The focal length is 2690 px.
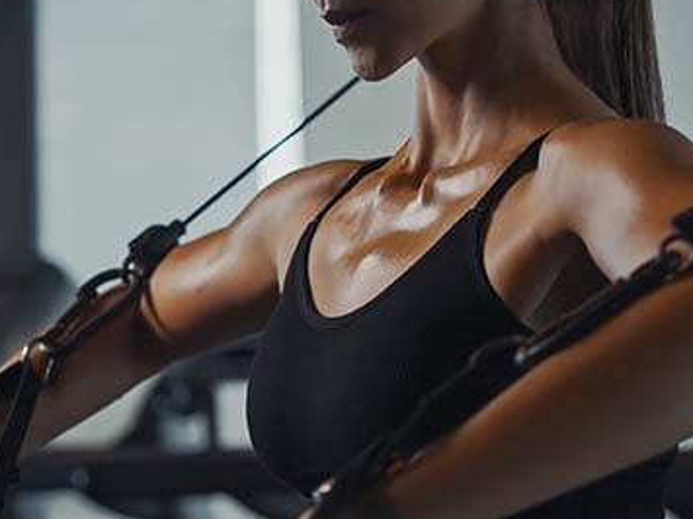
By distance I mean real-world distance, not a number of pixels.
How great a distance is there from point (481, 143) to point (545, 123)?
0.05 metres

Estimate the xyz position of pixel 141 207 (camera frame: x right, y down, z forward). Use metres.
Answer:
(-0.58, -0.15, 7.56)

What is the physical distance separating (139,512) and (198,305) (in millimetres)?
3870

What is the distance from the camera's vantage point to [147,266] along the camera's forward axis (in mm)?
1615

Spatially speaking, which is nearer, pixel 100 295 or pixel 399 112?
pixel 100 295

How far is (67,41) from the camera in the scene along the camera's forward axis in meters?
7.46

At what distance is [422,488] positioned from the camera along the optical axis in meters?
1.14

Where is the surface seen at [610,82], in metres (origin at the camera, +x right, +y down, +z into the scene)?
(0.15, -0.10, 1.55)

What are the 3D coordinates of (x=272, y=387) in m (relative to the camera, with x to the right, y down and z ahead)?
(-0.04, 0.07, 1.50)

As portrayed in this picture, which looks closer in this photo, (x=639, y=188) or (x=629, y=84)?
(x=639, y=188)

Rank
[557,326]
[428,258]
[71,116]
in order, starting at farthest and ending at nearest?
[71,116] → [428,258] → [557,326]

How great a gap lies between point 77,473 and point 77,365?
2.38m

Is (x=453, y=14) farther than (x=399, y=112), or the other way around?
(x=399, y=112)

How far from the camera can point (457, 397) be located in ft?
3.91

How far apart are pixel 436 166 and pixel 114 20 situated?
6.00 m

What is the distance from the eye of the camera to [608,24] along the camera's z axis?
1.54 meters

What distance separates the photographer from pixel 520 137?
1482mm

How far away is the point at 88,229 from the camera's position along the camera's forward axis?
7520mm

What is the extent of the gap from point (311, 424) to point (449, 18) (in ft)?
0.76

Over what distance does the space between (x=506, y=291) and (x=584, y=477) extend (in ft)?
0.74

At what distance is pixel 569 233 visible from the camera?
1367 mm

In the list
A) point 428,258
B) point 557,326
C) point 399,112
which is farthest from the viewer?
point 399,112

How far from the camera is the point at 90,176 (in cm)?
748
